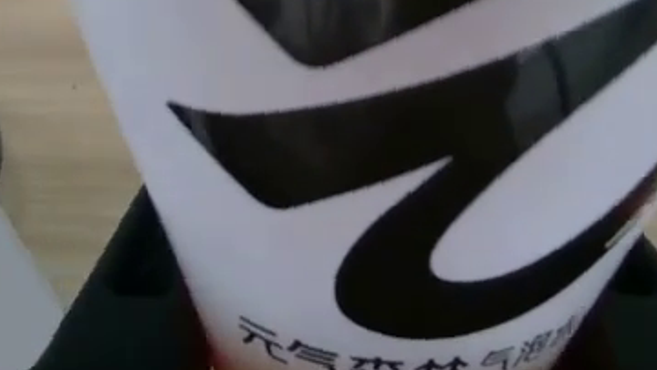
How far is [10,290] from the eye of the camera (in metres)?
0.153

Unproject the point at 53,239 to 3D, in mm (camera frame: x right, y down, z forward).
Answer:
(-103, 20, 223)

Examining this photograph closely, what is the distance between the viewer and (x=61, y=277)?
21.2 cm

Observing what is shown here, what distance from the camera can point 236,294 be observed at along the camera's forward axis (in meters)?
0.070

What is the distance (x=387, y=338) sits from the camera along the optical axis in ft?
0.222

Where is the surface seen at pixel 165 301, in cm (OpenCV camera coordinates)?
(-2.2, 1.6, 8.1)

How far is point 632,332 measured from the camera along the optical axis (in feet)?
0.250

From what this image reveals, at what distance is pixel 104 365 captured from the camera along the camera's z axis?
0.071m

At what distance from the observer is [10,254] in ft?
0.502

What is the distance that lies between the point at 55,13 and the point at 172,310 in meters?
0.299

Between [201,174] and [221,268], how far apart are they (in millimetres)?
15

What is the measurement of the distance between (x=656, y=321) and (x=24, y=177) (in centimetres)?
23.9

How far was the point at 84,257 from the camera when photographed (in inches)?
8.50

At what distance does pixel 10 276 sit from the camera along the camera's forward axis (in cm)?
15.3

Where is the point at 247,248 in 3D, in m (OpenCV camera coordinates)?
(-0.008, 0.007, 0.062)
